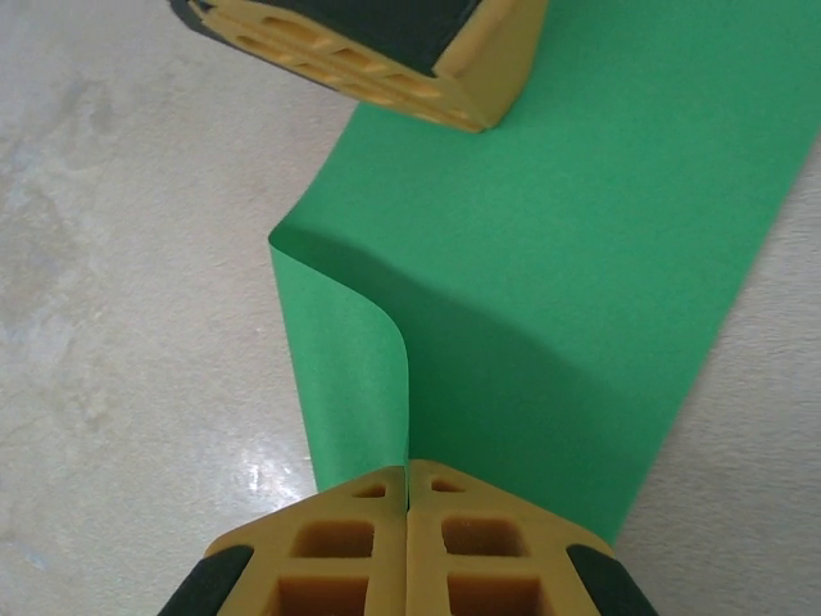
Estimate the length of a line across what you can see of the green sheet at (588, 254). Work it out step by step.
Physical span ~ 9.7 cm
Edge pixels: (345, 133), (721, 320)
Span in the image = sqrt((721 - 345)**2 + (320 - 133)**2) = 420 px
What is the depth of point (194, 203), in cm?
14.6
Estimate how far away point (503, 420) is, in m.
0.096
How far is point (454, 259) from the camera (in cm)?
11.3
